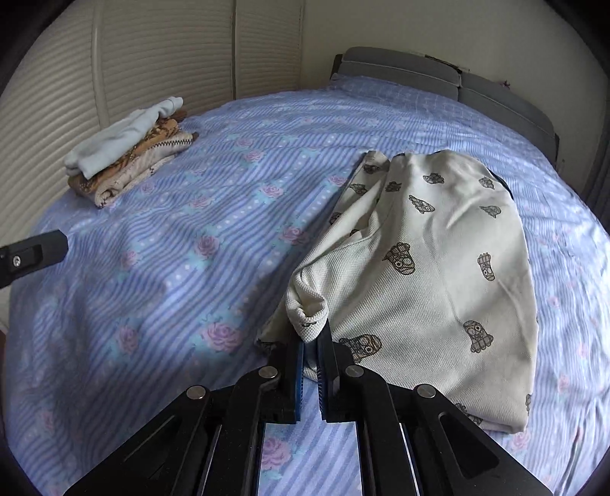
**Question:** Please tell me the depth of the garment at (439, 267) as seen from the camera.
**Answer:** 0.126 m

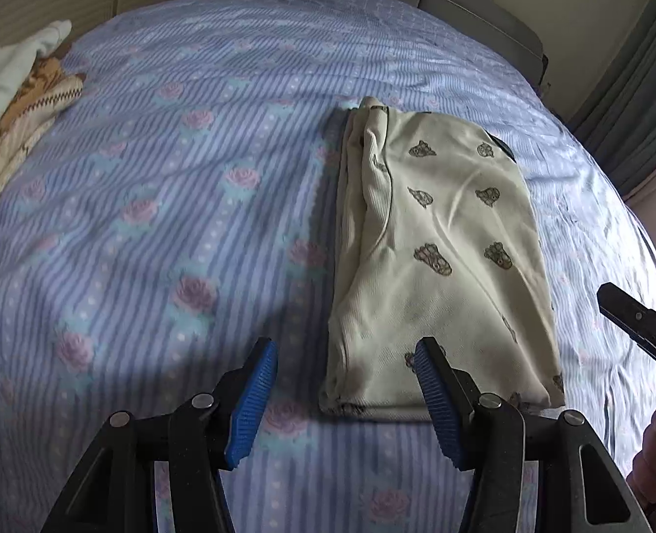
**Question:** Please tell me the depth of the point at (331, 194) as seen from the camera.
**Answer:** 0.194 m

